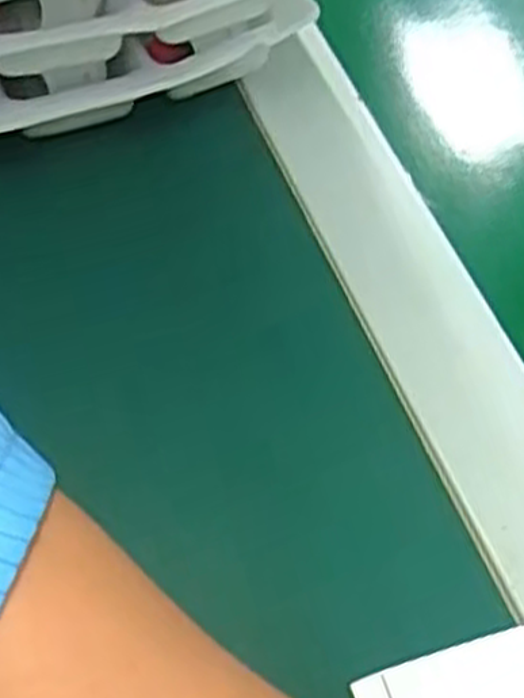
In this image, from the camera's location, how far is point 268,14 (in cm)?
34.0

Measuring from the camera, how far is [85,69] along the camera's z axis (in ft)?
1.062

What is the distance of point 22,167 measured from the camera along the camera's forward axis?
34.9cm

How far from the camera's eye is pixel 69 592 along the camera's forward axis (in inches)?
7.11

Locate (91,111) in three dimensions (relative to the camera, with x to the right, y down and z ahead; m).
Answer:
(-0.054, -0.075, 0.329)

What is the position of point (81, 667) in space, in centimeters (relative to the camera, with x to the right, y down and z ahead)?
(-3.2, 5.6, 17.3)

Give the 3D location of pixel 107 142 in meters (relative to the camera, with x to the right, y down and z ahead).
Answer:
(-0.053, -0.070, 0.351)

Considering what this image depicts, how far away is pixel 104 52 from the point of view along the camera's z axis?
1.042ft

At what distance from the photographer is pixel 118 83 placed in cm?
33.4

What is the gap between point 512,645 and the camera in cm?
24.2

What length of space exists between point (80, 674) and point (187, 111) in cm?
22.7

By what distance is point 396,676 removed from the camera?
23.5cm

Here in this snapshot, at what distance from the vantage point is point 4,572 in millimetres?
178
